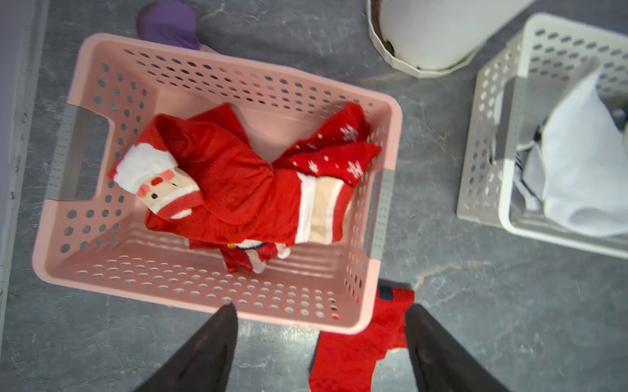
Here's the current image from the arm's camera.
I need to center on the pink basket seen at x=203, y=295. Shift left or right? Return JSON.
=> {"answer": "left"}
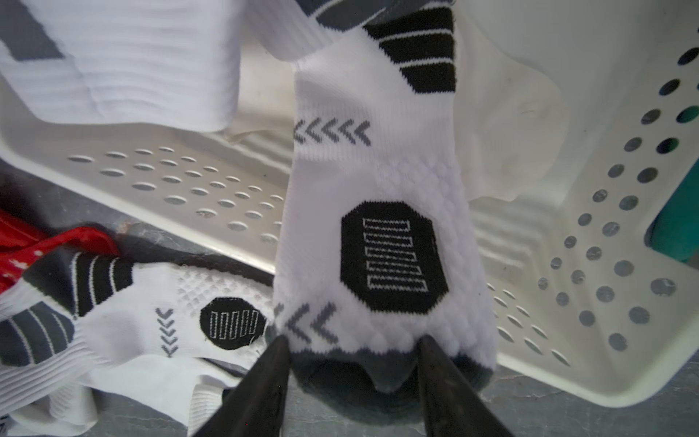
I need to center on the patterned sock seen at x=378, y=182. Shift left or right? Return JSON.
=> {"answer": "right"}
